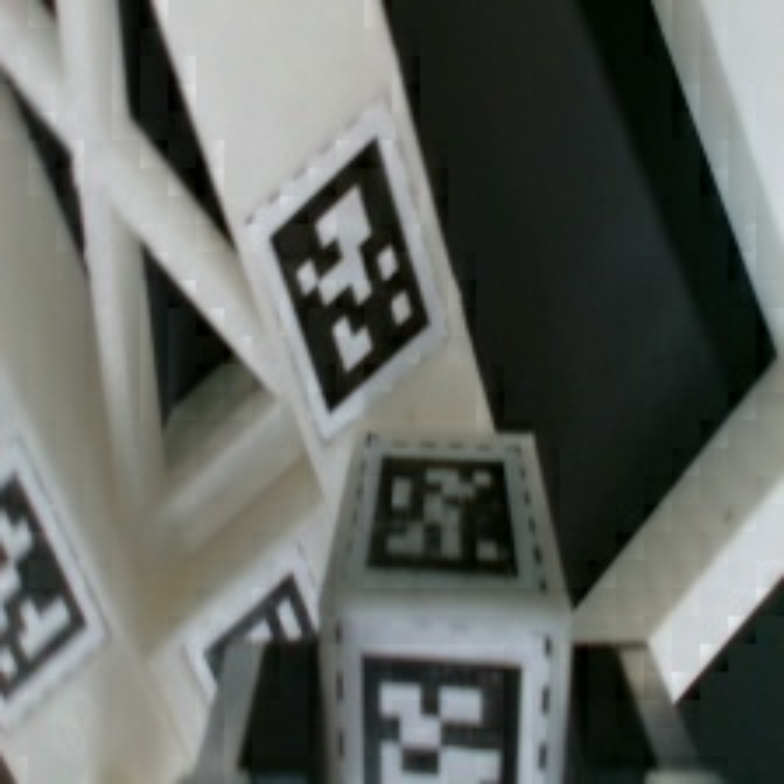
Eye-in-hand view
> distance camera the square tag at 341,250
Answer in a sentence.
Along the camera's viewing axis, the square tag at 341,250 is 9.5 centimeters out.
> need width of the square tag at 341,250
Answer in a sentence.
In reality, the square tag at 341,250 is 2.6 centimeters wide.
